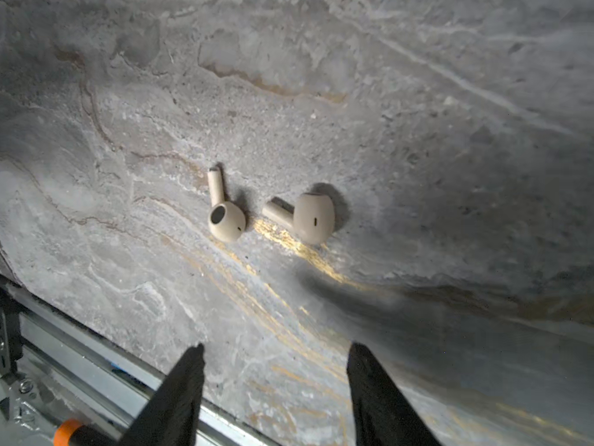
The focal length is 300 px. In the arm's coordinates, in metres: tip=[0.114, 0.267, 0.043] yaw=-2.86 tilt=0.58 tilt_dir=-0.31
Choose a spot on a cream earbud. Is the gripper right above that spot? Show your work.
Cream earbud: pixel (310, 222)
Where the gripper would land: (312, 309)
Error right in the picture ≈ 0.004 m
Error up in the picture ≈ 0.039 m
Picture right, in the arm's axes = (cos(yaw), sin(yaw)) = (cos(-2.86), sin(-2.86)) = (-0.961, -0.278)
Picture up, in the arm's axes = (-sin(yaw), cos(yaw)) = (0.278, -0.961)
Move = error right * picture right + error up * picture up = 0.004 * (-0.961, -0.278) + 0.039 * (0.278, -0.961) = (0.007, -0.039) m
New position = tip + move = (0.114, 0.267) + (0.007, -0.039) = (0.121, 0.228) m
Length of the move = sqrt(0.007^2 + (-0.039)^2) = 0.040 m
Lined up (within 0.02 m)? 0.040 >= 0.02, so no
